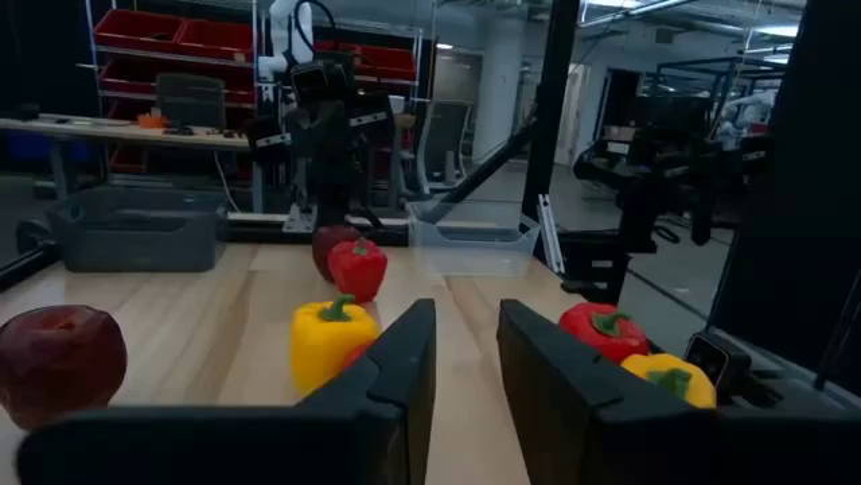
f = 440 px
1. Pulled directly away from the camera, would the red pepper at (x=357, y=257) lead the way ahead of the apple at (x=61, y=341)?
yes
2. To come at the apple from its side facing away from the gripper, should you approach it from its left or right, in the camera's view?
left
3. If the gripper shifted slightly left, as seen from its camera, would its distance to the apple become smaller or larger?
smaller
4. If a sensor reports each object's distance from the lens in meters, which reading would be higher, the red pepper at (x=357, y=257) or the yellow pepper at (x=337, y=328)?
the red pepper
5. If you swept your eyes up from the bottom edge of the picture, which of the apple or the red pepper at (x=357, y=257) would you come to first?
the apple
6. Suppose a hand presses on the camera-view left side of the yellow pepper at (x=337, y=328) and shoves it sideways; will the yellow pepper at (x=337, y=328) go away from the gripper or toward the gripper?
toward the gripper
